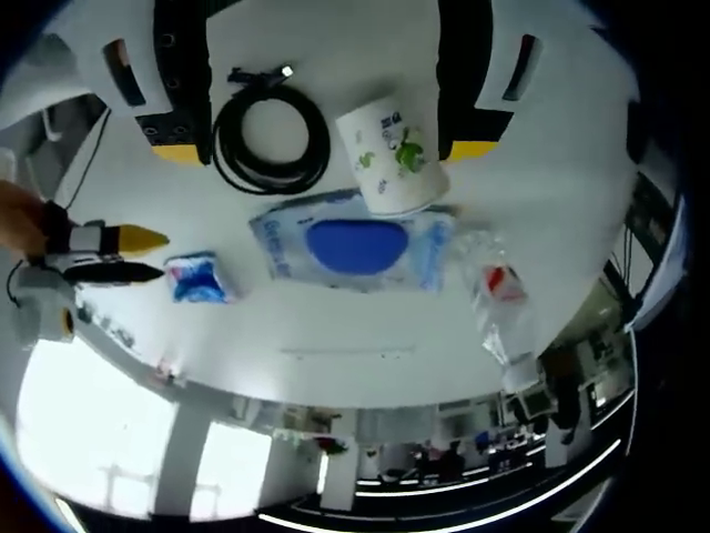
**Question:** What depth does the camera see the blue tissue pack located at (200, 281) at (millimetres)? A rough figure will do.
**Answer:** 331 millimetres

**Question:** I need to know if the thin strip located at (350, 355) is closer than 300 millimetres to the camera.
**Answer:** No

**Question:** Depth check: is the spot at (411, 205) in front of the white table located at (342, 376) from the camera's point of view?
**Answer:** Yes

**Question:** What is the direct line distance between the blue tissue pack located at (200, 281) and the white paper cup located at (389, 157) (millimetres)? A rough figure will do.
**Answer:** 328 millimetres

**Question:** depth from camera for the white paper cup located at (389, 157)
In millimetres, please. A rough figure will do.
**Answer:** 143 millimetres

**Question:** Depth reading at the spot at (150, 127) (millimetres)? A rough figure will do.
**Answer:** 61 millimetres

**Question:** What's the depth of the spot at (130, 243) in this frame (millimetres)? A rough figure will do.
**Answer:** 141 millimetres

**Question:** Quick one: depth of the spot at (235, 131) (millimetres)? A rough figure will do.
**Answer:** 185 millimetres

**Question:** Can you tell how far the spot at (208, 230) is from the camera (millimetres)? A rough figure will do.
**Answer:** 282 millimetres

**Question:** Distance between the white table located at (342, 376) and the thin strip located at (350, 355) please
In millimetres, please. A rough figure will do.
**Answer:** 151 millimetres

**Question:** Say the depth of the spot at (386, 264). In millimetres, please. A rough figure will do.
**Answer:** 271 millimetres

